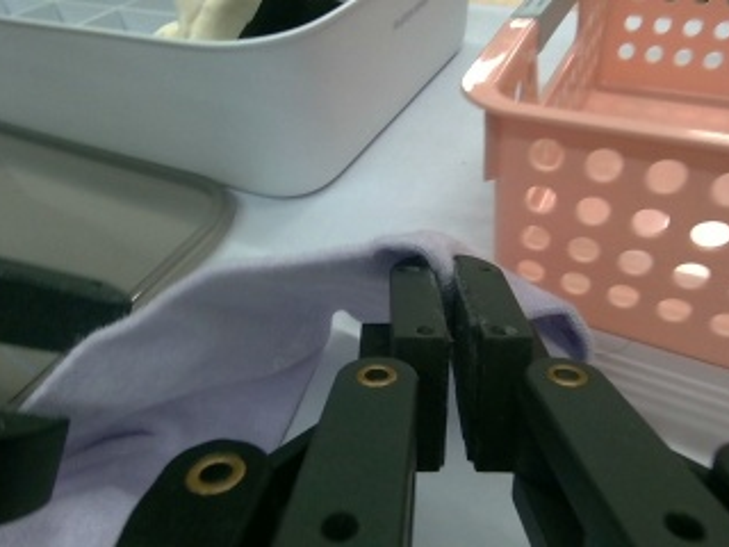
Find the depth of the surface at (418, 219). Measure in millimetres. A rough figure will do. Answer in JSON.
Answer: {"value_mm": 224}
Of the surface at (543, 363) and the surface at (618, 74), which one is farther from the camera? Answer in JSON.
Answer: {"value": "surface at (618, 74)"}
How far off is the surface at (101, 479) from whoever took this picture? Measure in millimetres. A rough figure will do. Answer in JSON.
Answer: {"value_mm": 148}
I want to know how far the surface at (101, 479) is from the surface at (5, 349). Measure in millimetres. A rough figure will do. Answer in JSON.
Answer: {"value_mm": 84}
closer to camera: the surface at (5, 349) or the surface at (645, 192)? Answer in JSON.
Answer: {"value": "surface at (645, 192)"}
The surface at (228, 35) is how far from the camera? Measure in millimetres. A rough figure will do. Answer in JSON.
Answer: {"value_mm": 239}
